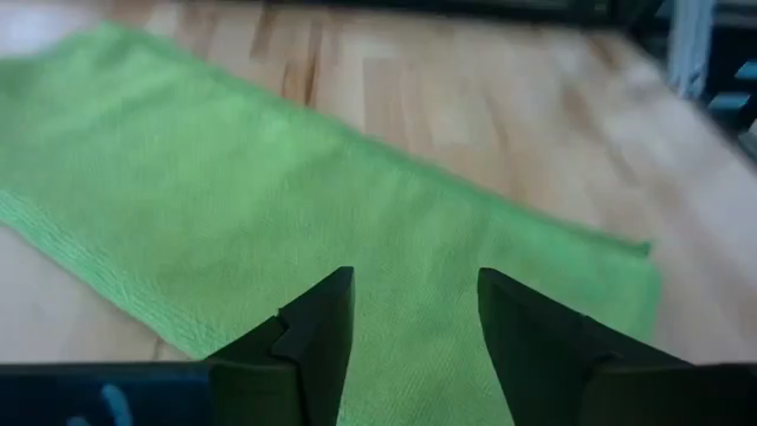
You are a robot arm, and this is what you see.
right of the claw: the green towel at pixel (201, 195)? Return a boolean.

false

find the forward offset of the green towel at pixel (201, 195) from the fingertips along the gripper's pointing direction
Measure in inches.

3.8

